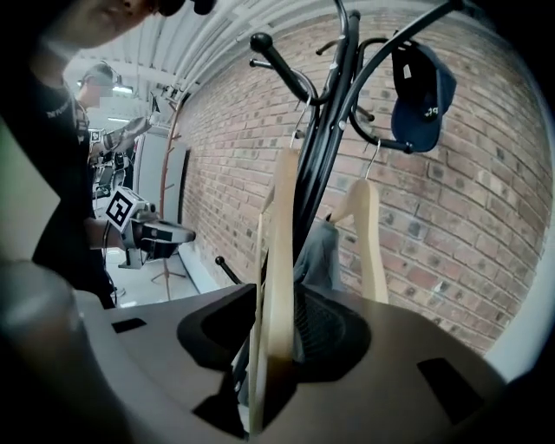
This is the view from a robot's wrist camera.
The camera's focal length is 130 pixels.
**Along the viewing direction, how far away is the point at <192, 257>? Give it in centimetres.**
~135.1 centimetres

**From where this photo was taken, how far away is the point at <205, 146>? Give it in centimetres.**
~103.9 centimetres

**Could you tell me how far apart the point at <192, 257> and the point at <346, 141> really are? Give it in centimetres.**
~171.0 centimetres

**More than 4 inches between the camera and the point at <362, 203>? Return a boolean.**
True

